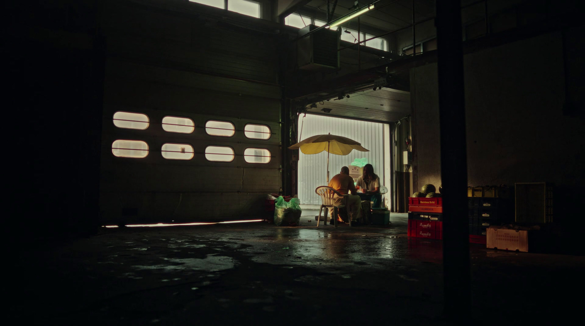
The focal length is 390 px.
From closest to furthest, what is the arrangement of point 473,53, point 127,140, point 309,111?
point 473,53
point 127,140
point 309,111

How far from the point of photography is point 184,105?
33.8 feet

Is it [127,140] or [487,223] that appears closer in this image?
[487,223]

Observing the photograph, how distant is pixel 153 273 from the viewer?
4309mm

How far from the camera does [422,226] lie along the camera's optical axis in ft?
26.0

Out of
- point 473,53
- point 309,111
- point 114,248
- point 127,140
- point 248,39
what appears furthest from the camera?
point 309,111

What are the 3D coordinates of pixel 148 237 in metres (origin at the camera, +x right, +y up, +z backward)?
(-2.82, -1.47, -7.55)

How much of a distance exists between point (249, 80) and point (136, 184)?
4287mm

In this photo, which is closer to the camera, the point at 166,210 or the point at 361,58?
the point at 166,210

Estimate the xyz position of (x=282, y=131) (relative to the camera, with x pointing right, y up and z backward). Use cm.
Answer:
(-31, 96, -1193)

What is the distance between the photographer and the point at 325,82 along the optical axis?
10945mm

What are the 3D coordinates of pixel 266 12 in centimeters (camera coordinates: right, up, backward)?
(-79, 462, -1186)

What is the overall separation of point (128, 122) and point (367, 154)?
33.9ft

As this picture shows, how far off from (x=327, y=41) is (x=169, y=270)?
839 centimetres

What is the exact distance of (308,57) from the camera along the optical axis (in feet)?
35.7

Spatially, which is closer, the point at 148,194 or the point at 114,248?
the point at 114,248

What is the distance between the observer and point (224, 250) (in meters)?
5.95

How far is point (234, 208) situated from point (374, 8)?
20.5 ft

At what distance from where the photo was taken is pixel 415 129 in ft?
29.6

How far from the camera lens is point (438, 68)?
280 centimetres

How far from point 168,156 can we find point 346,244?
5524 millimetres

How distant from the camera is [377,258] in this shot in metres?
5.38

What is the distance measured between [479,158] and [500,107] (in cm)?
108
